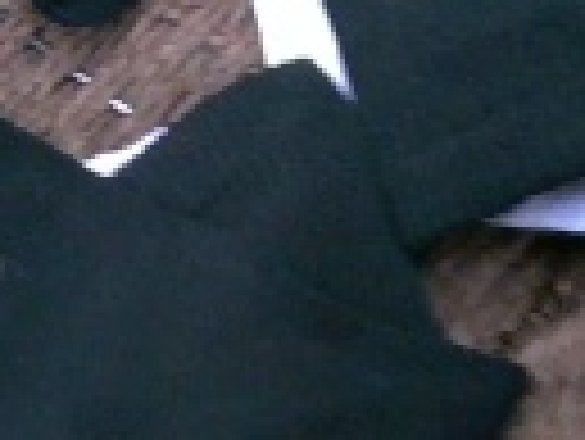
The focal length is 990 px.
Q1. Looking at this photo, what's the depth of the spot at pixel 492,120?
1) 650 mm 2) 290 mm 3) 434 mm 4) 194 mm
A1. 4

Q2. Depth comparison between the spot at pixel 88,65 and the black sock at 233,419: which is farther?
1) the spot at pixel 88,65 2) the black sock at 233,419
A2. 1

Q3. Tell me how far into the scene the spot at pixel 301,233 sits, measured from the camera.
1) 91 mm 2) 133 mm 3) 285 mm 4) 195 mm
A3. 4

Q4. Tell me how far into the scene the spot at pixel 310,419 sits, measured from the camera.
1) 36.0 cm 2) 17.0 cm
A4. 2

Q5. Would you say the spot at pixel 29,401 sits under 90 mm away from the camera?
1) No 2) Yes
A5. 1

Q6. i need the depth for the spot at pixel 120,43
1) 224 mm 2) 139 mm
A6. 1

